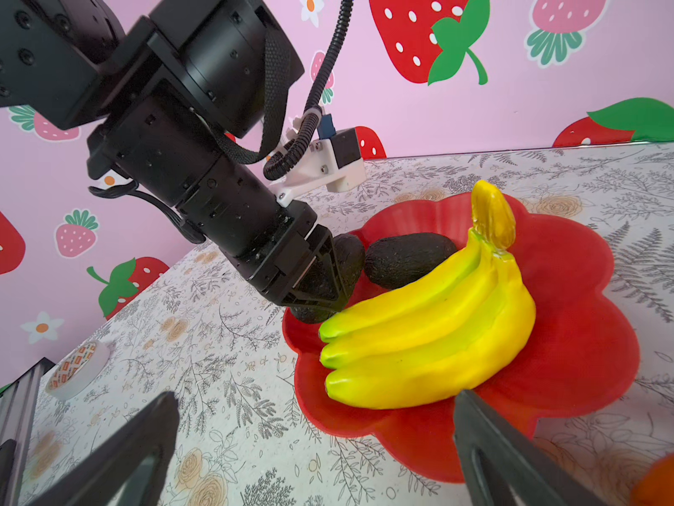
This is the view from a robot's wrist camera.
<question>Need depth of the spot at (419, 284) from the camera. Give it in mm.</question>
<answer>I'd estimate 246 millimeters.</answer>
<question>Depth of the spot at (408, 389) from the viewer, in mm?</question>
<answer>It's 191 millimeters away.</answer>
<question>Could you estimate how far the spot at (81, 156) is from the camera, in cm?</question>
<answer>About 53.7 centimeters from the camera.</answer>
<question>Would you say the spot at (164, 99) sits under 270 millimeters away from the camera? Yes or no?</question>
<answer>Yes</answer>
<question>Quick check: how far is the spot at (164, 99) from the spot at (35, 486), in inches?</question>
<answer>Around 18.5 inches.</answer>
